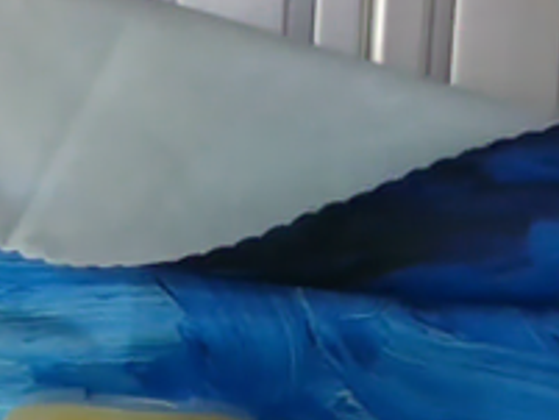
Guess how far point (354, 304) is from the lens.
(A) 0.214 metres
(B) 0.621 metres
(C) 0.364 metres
(C)
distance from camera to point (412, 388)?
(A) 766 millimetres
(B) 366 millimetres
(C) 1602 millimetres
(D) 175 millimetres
(B)
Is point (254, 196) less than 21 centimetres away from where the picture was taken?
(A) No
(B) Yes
(A)
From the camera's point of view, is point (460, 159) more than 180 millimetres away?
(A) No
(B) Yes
(B)
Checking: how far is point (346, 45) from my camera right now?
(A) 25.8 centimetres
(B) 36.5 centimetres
(B)
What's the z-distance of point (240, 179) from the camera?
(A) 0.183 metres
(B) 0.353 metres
(B)
